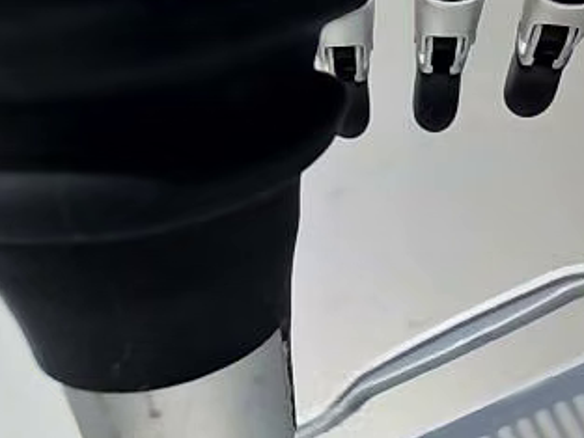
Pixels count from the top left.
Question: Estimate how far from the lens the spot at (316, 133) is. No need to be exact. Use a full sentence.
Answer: Looking through the camera, the spot at (316, 133) is about 6 cm away.

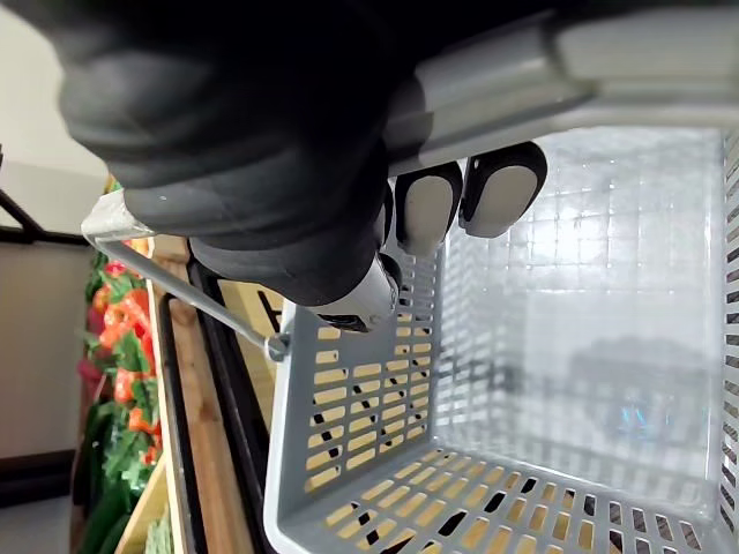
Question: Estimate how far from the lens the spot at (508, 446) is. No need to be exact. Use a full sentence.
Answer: Looking through the camera, the spot at (508, 446) is about 31 cm away.

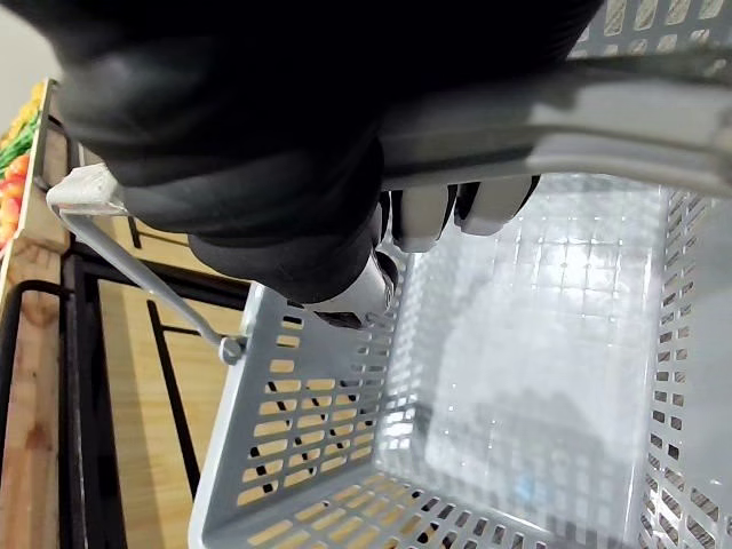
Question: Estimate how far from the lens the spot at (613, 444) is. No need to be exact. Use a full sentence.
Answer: Looking through the camera, the spot at (613, 444) is about 25 cm away.

